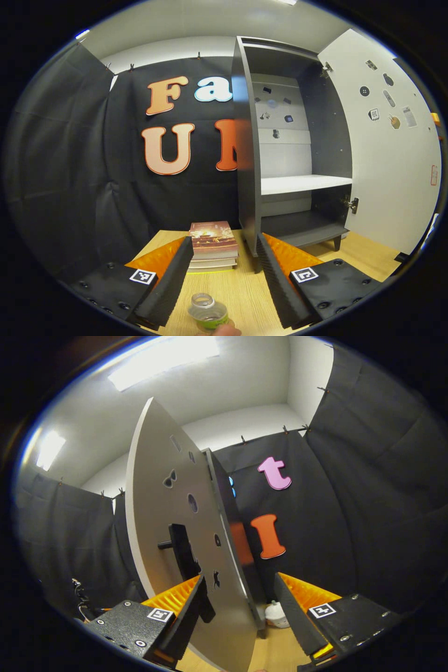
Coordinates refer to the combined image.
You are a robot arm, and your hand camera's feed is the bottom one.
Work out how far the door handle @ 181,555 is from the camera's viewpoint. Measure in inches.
About 5.0 in.
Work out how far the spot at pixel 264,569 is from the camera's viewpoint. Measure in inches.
About 23.4 in.
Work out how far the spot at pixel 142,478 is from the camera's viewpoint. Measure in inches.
About 5.5 in.
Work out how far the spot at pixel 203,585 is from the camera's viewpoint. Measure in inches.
About 4.7 in.
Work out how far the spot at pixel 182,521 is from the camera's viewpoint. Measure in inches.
About 7.9 in.
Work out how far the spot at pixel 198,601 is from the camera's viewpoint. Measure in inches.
About 3.8 in.
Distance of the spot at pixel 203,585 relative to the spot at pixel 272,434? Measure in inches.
Just about 36.6 in.
